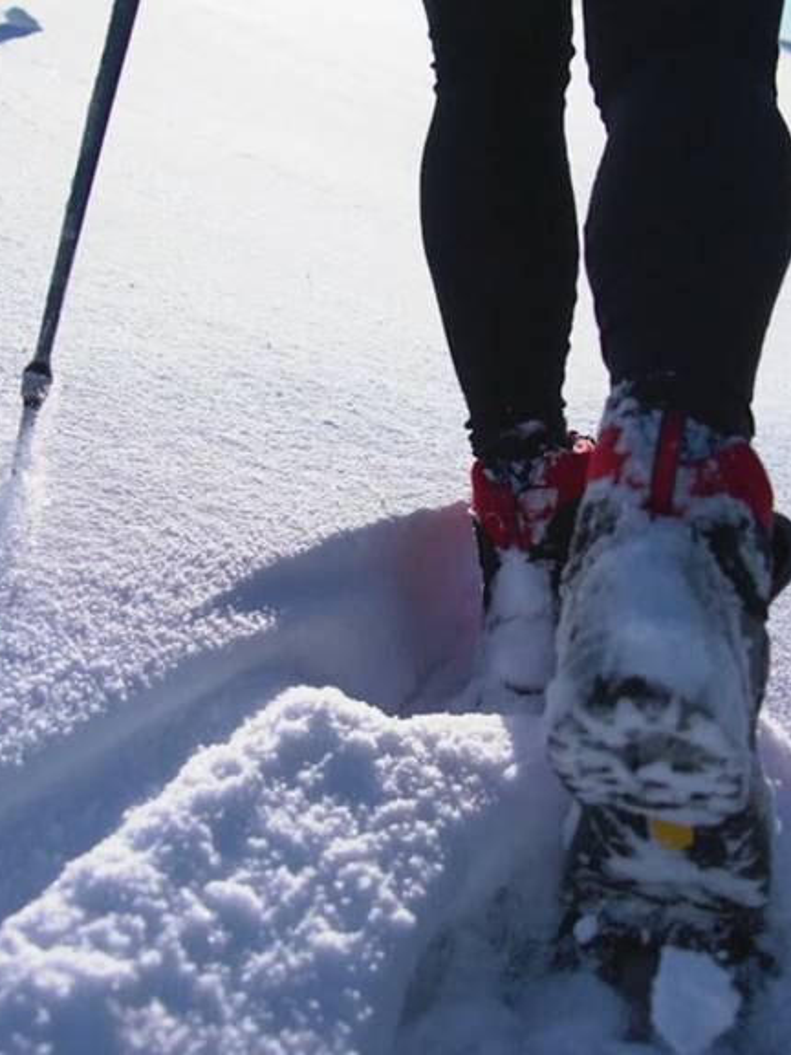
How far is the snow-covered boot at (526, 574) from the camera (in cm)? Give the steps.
Edges: (539, 422), (491, 683)
Real size ≈ 19.7 cm
Apparent size = sqrt((539 - 491)^2 + (683 - 422)^2) = 265 px
Focal length ≈ 1090 px
Depth = focal length * real size / apparent size = 1090 * 19.7 / 265 = 81.0 cm
